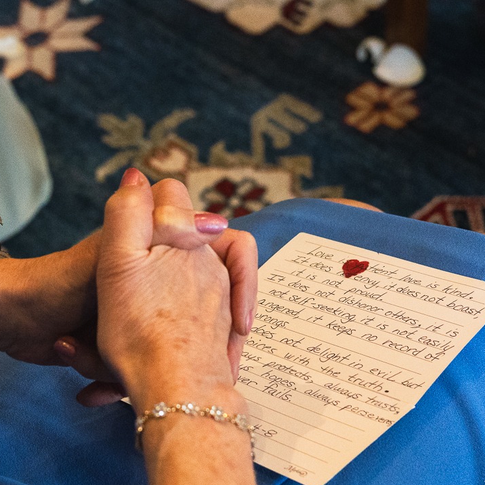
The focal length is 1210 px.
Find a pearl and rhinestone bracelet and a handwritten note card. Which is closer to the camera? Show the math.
Pearl and rhinestone bracelet: at (194, 412), depth ~ 55.5 cm
Handwritten note card: at (349, 349), depth ~ 63.4 cm
Comparison: 55.5 < 63.4
Closer: pearl and rhinestone bracelet
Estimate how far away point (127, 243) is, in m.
0.599
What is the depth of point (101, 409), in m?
0.637
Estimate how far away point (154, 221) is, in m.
0.613
